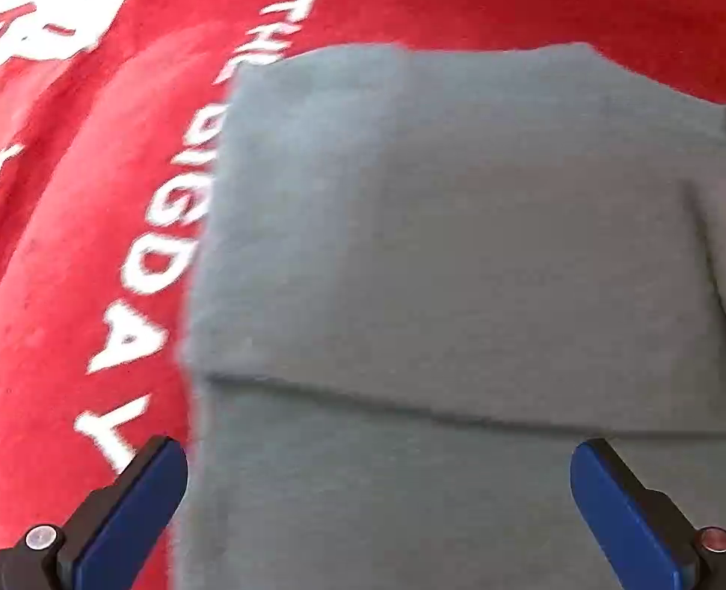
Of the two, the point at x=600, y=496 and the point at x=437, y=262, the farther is the point at x=437, y=262.
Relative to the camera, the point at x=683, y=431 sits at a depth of 0.15 metres.
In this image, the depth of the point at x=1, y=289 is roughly 0.22 metres.
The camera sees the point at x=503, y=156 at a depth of 0.19 metres.
